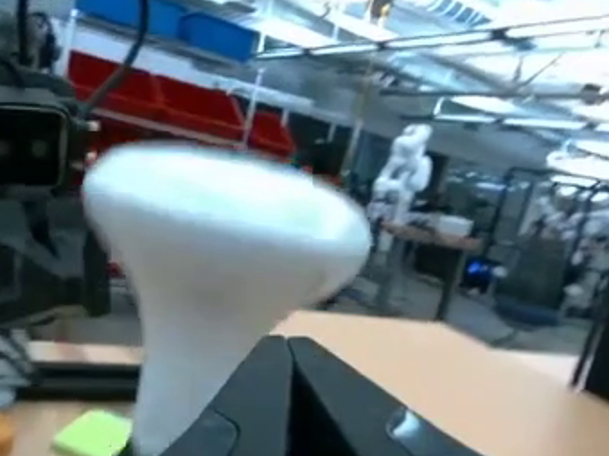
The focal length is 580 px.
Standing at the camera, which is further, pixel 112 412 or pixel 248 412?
pixel 112 412

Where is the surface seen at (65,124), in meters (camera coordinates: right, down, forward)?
(-0.129, -0.056, 0.303)

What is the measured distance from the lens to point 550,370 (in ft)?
4.636

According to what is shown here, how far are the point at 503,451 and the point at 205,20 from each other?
3201 millimetres

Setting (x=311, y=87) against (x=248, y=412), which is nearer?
(x=248, y=412)

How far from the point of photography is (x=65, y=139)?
30.3 cm

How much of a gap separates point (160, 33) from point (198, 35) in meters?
0.226

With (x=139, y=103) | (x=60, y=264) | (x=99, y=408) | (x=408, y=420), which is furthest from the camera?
(x=139, y=103)

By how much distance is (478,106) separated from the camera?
5.790 m

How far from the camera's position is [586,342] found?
139.6cm

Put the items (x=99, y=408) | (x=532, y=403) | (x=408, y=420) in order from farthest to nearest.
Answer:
(x=532, y=403) → (x=99, y=408) → (x=408, y=420)

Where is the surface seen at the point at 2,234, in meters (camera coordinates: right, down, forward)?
(-0.139, 0.003, 0.252)

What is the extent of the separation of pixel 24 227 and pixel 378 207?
3.401 metres

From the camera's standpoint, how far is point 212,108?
3662 mm

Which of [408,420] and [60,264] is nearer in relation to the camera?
[408,420]

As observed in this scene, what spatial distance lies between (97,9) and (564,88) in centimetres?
425.7

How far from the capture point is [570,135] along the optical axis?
5.807 metres

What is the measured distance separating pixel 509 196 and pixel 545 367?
4.421m

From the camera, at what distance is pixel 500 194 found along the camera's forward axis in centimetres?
567.3

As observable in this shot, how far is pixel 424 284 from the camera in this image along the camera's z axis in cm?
384.5

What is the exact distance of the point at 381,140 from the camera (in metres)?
5.379

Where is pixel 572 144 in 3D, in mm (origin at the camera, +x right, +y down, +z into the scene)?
(2466, -772, 5810)

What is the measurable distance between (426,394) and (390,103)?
486.5 cm
